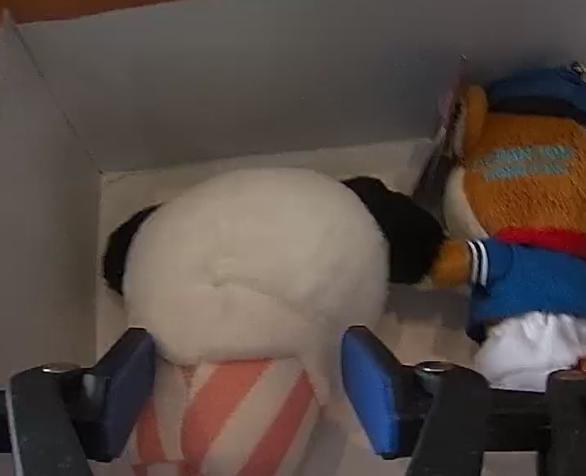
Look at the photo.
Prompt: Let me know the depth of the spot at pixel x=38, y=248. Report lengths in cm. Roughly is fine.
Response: It's about 18 centimeters away.

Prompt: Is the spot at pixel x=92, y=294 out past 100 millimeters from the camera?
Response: yep

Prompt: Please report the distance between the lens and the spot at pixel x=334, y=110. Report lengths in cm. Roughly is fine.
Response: Somewhere near 23 centimeters.

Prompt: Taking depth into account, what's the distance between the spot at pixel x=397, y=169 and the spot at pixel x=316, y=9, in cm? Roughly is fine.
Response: They're about 9 centimeters apart.

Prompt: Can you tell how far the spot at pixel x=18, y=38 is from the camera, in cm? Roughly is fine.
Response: The spot at pixel x=18, y=38 sits about 17 centimeters away.

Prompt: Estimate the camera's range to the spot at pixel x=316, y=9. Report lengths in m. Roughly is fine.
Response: It's roughly 0.18 meters from the lens.

